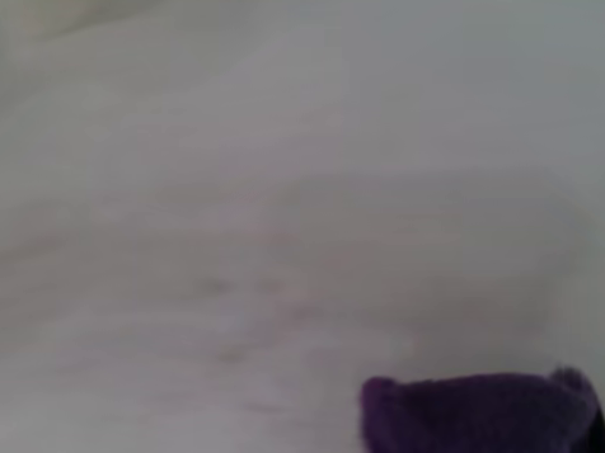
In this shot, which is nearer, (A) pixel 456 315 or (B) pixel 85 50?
(A) pixel 456 315

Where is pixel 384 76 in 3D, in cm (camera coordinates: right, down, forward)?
(3.3, -6.0, 30.9)

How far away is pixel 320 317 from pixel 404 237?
0.136 ft

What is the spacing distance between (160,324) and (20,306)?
0.171 feet

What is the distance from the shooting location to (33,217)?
11.58 inches

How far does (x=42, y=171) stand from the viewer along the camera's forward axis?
0.310 m

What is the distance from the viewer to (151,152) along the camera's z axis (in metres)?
0.306

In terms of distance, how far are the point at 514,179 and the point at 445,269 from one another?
4.3cm

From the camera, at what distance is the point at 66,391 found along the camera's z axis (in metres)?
0.255

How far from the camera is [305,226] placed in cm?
27.3

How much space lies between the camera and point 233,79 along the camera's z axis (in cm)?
32.2

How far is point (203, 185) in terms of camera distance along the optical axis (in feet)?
0.952

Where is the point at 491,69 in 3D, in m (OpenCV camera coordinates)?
(0.073, -0.061, 0.299)

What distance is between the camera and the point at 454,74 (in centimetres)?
30.2

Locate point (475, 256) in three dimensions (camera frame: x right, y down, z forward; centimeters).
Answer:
(5.9, 1.0, 26.1)

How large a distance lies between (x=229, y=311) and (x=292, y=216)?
0.042 metres

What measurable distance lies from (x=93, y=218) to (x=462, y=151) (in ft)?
0.456

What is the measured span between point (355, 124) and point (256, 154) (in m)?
0.040

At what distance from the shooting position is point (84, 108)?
32.9cm
